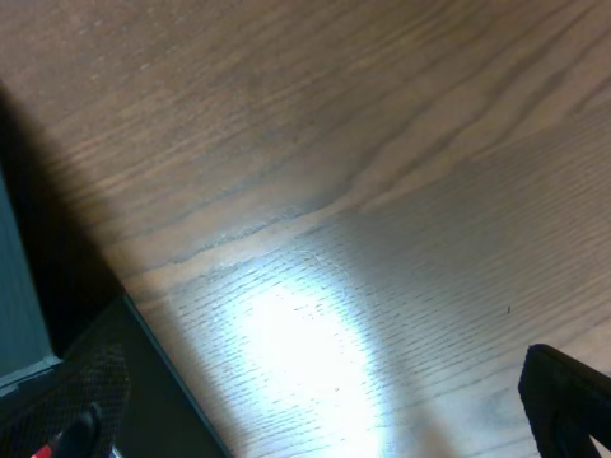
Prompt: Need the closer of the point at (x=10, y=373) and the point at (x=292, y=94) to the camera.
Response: the point at (x=10, y=373)

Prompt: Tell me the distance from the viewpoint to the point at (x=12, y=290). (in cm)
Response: 20.9 cm

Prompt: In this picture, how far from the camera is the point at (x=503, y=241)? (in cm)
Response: 27.6 cm

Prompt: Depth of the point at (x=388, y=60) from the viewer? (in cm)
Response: 24.0 cm

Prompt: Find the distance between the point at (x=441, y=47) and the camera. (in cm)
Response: 23.9 cm

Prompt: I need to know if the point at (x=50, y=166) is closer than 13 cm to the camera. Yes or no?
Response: no

